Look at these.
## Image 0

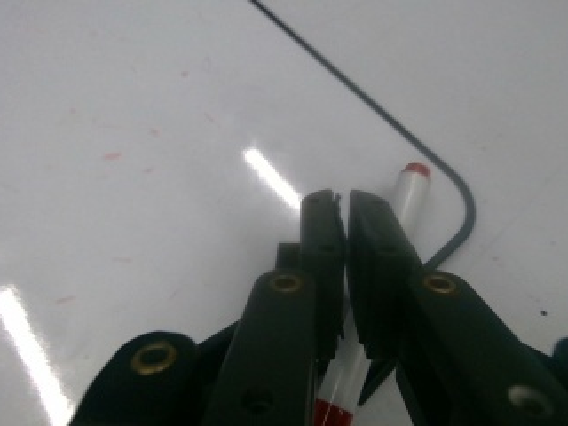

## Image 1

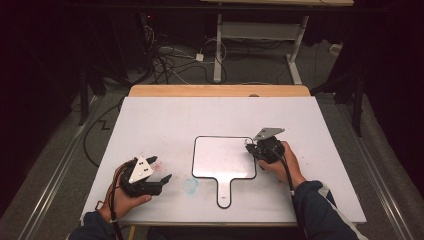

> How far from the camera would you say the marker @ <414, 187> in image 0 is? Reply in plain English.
Its depth is about 0.130 metres.
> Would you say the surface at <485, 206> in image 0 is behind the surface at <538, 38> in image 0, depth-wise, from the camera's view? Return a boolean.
false
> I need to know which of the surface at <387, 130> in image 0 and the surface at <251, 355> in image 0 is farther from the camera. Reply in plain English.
The surface at <387, 130> in image 0 is the farther one.
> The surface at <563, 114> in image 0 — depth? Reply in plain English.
Roughly 0.163 metres.
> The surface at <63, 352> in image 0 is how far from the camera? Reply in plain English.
Somewhere near 0.108 metres.
